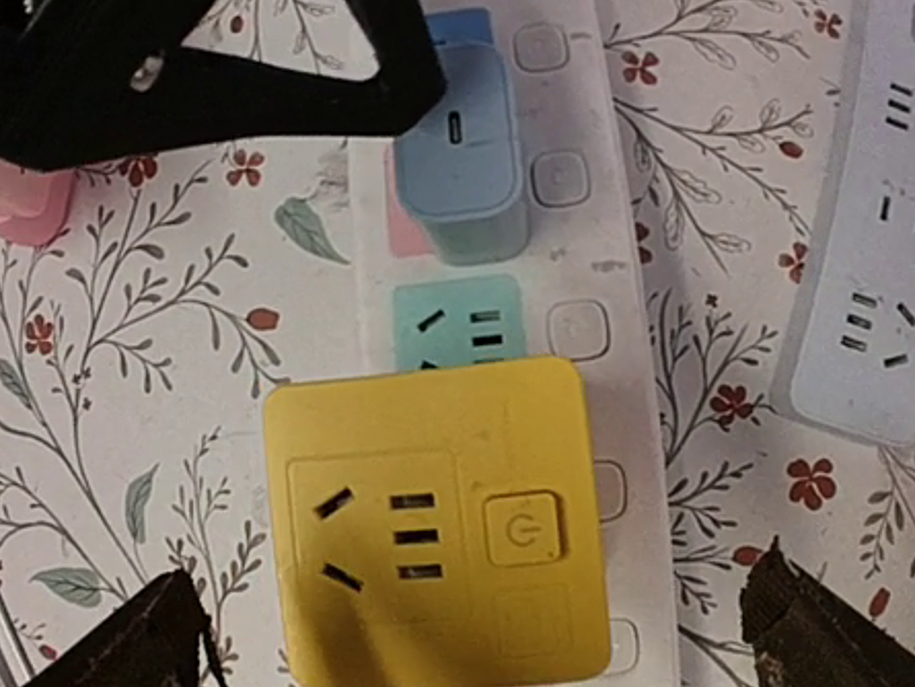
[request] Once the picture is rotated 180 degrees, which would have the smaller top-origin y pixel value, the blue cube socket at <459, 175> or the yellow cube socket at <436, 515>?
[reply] the yellow cube socket
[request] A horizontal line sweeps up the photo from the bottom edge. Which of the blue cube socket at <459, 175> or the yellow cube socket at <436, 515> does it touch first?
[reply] the yellow cube socket
